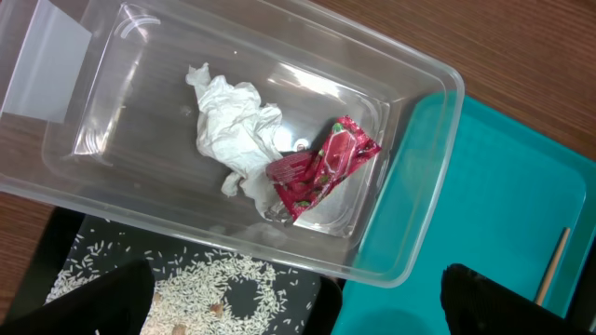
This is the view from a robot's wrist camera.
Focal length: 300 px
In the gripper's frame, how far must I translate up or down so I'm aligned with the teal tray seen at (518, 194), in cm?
down 12.6

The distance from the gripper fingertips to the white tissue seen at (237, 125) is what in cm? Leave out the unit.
18.9

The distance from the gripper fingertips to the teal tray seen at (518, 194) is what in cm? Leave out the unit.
40.4

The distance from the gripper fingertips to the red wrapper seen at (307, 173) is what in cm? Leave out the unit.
19.5

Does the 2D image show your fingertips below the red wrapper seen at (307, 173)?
yes

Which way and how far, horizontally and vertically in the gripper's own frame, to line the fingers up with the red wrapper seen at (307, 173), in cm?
right 0.8, then down 5.9

